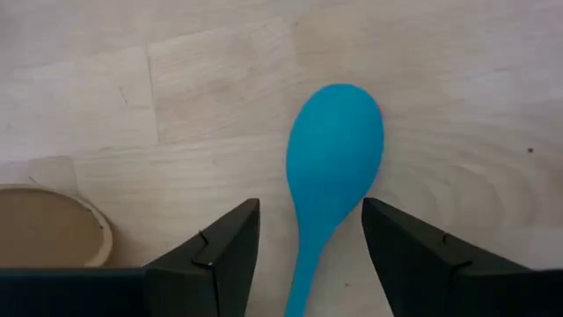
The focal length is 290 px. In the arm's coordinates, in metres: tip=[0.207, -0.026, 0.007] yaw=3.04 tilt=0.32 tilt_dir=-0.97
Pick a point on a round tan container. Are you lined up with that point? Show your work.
Round tan container: pixel (48, 233)
Where the gripper would land: (310, 208)
Offset right in the picture ≈ -0.109 m
Offset up in the picture ≈ -0.014 m
Picture right, in the arm's axes = (cos(yaw), sin(yaw)) = (cos(3.04), sin(3.04)) = (-0.995, 0.101)
Picture up, in the arm's axes = (-sin(yaw), cos(yaw)) = (-0.101, -0.995)
Move = offset right × picture right + offset up × picture up = -0.109 × (-0.995, 0.101) + (-0.014) × (-0.101, -0.995) = (0.110, 0.003) m
New position = tip + move = (0.207, -0.026) + (0.110, 0.003) = (0.317, -0.023) m
Distance to move = √(0.110² + 0.003²) = 0.110 m
Lined up (within 0.02 m)? 0.110 ≥ 0.02, so no
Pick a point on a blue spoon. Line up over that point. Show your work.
Blue spoon: pixel (334, 167)
Where the gripper would land: (310, 208)
Offset right in the picture ≈ 0.008 m
Offset up in the picture ≈ 0.016 m
Picture right, in the arm's axes = (cos(yaw), sin(yaw)) = (cos(3.04), sin(3.04)) = (-0.995, 0.101)
Picture up, in the arm's axes = (-sin(yaw), cos(yaw)) = (-0.101, -0.995)
Move = offset right × picture right + offset up × picture up = 0.008 × (-0.995, 0.101) + 0.016 × (-0.101, -0.995) = (-0.010, -0.015) m
New position = tip + move = (0.207, -0.026) + (-0.010, -0.015) = (0.197, -0.041) m
Distance to move = √((-0.010)² + (-0.015)²) = 0.018 m
Lined up to begin with (within 0.02 m)? 0.018 < 0.02, so yes
